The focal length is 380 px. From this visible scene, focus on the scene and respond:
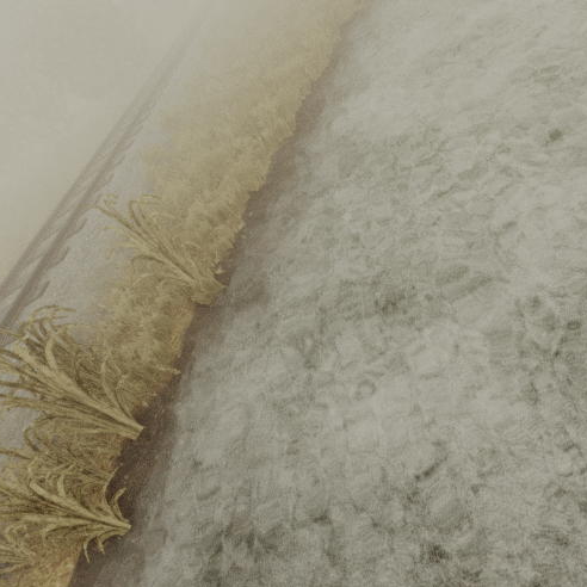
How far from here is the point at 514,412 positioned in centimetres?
263

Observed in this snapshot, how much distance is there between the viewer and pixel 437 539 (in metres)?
2.43

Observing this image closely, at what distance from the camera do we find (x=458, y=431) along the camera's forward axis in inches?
108

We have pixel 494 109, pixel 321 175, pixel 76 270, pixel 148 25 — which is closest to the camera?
pixel 494 109

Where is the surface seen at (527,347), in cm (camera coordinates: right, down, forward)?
(171, 39, 283)

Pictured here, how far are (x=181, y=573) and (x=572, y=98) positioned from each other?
5861 millimetres

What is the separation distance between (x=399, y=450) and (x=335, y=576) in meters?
0.93

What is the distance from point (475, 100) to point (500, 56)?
2.96 feet

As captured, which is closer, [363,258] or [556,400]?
[556,400]

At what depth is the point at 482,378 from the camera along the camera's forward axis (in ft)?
9.41

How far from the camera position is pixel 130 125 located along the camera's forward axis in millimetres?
12100

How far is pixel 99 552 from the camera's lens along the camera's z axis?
3627mm

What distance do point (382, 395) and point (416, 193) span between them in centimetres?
244

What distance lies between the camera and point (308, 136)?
6.66 metres

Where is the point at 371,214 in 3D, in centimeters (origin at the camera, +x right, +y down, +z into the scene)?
(94, -96, 461)

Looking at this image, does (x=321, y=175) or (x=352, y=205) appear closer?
(x=352, y=205)

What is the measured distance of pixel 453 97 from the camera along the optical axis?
17.0 ft

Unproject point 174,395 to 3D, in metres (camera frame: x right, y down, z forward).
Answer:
(-1.37, 1.17, 4.40)

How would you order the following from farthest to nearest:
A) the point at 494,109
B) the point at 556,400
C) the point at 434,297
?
the point at 494,109, the point at 434,297, the point at 556,400

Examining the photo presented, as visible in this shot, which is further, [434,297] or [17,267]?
[17,267]

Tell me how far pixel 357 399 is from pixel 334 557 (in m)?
1.14

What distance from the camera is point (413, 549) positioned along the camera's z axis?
247cm

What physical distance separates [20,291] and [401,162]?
703cm
